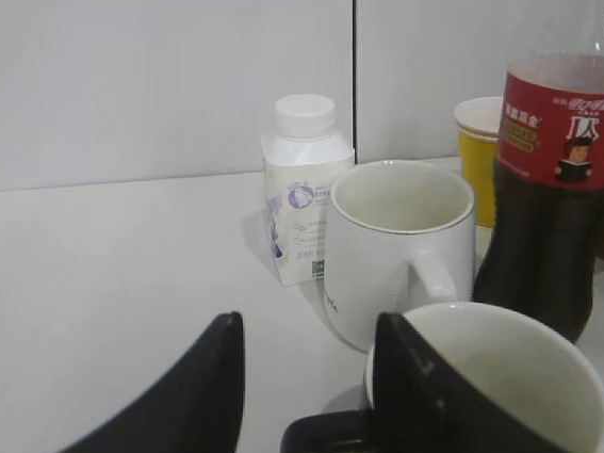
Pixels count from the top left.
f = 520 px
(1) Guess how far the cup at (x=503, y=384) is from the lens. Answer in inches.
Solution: 8.6 in
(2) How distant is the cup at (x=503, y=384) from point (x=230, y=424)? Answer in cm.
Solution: 15.1 cm
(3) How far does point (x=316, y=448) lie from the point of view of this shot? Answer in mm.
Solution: 181 mm
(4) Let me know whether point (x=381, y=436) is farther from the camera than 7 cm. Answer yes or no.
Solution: yes
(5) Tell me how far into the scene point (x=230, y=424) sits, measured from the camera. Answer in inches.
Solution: 4.1 in
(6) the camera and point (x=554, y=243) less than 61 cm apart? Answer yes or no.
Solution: yes
